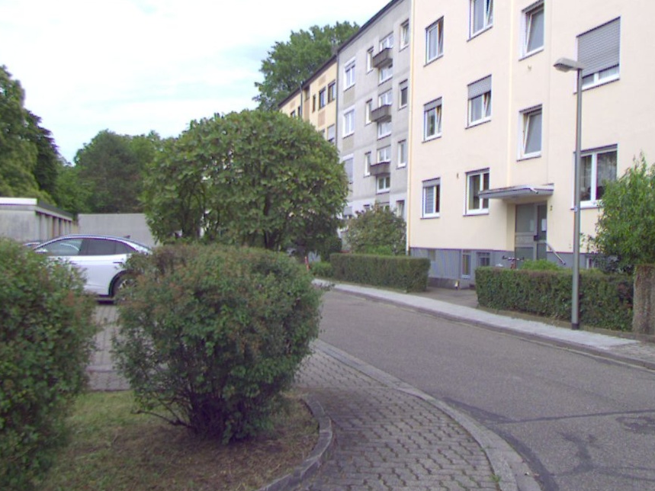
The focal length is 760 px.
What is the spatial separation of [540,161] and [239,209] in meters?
15.5

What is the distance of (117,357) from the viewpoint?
4939mm

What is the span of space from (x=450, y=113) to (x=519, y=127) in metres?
4.81

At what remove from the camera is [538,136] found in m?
21.4

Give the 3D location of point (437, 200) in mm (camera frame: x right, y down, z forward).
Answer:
(4273, -1711, 29532)

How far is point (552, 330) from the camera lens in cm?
1291

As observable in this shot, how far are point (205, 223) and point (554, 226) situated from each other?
1397 centimetres

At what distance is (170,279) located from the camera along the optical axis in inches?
187

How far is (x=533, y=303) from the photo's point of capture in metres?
14.9

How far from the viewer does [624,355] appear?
34.6 feet

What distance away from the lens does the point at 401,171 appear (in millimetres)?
36121

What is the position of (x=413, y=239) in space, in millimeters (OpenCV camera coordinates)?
(3310, -203, 29049)

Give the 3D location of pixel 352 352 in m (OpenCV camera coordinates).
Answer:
(0.35, 1.42, 10.36)

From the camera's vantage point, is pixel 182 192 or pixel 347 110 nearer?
pixel 182 192

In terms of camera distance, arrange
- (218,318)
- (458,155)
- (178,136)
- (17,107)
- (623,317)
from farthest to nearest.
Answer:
(17,107)
(458,155)
(623,317)
(178,136)
(218,318)

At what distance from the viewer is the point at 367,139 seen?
136 ft

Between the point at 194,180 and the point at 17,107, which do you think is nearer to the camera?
the point at 194,180

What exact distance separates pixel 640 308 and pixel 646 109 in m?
6.00

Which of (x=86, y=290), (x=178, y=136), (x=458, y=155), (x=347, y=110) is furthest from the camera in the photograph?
(x=347, y=110)

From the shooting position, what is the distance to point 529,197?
68.1 ft

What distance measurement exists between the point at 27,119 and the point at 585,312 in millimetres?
56129

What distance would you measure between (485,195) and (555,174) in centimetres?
255

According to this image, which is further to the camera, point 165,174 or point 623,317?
point 623,317
